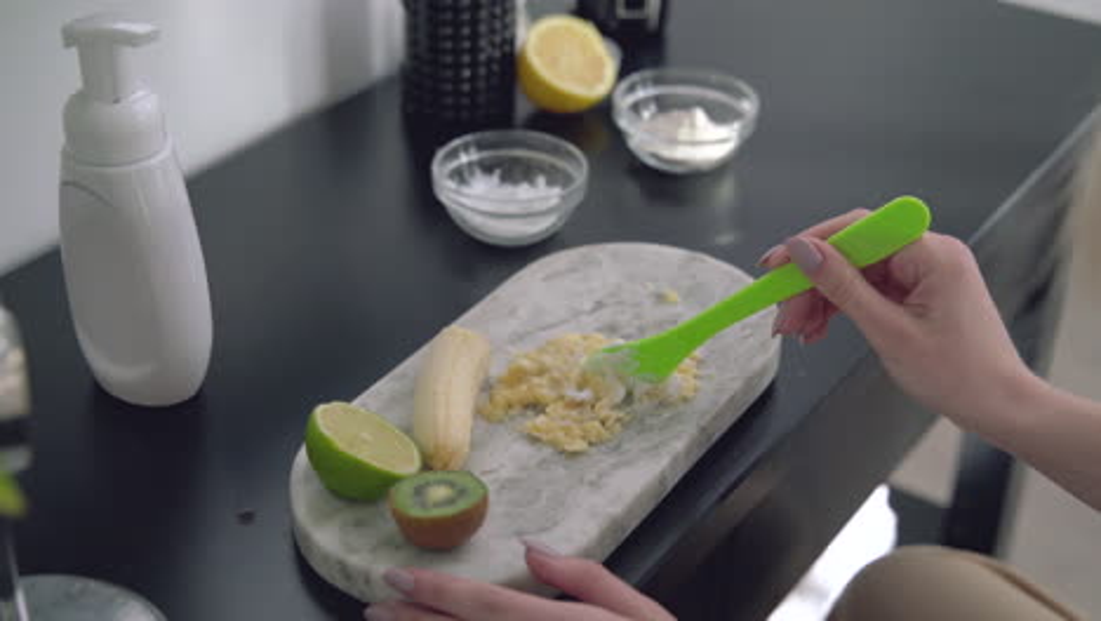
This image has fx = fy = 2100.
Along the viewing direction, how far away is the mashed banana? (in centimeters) 100.3 cm
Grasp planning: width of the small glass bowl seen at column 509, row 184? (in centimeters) 8.8 cm
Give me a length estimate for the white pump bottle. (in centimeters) 18.0 cm
